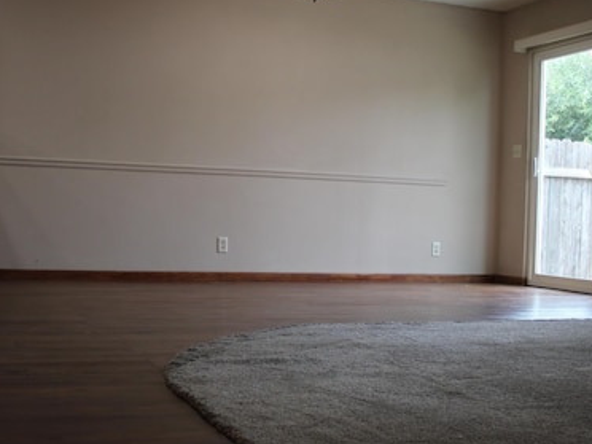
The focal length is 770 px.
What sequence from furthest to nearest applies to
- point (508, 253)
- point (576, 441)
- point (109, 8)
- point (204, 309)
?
point (508, 253)
point (109, 8)
point (204, 309)
point (576, 441)

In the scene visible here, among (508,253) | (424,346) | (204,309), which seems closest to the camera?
(424,346)

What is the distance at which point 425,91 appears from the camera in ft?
22.1

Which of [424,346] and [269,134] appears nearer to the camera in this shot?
[424,346]

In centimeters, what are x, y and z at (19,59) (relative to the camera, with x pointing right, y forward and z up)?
(-199, 549, 117)

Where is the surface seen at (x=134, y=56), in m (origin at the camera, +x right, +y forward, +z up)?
(-1.22, 5.78, 1.25)

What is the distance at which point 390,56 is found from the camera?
6.61 meters

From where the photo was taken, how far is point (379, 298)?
15.9ft

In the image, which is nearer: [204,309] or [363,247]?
[204,309]

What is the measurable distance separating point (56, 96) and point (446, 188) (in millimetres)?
3365

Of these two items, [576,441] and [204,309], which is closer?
[576,441]

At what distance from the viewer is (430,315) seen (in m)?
3.93

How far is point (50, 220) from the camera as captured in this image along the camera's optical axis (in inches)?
219

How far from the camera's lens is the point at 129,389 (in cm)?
200

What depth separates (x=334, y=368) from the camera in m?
2.31

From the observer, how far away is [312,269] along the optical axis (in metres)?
6.31

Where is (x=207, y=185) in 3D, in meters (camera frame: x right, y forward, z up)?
(-0.69, 5.99, 0.28)

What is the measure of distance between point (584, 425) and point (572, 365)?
82 cm

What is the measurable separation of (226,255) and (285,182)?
767 millimetres

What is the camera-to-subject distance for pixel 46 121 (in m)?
5.56

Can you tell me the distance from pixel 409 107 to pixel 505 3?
1214 millimetres

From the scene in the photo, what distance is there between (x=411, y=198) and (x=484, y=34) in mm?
1636

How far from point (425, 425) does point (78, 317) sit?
6.95 feet
